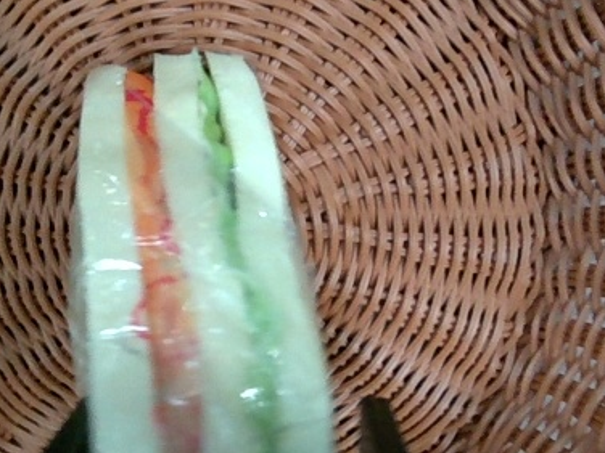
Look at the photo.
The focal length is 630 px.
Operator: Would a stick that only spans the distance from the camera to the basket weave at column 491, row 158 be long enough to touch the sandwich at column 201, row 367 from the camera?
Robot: Yes.
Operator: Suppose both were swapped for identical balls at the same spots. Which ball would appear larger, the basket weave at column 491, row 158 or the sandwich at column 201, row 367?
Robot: The sandwich.
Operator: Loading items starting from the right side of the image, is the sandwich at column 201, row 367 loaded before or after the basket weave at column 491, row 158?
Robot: After.
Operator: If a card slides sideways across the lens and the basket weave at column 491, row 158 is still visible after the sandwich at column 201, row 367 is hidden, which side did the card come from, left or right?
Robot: Left.
